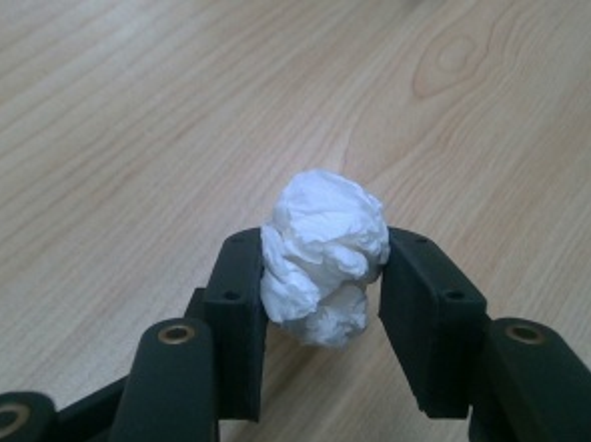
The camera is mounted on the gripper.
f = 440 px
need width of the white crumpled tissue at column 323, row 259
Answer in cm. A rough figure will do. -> 3 centimeters
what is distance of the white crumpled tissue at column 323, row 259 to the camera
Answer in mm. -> 90 millimeters
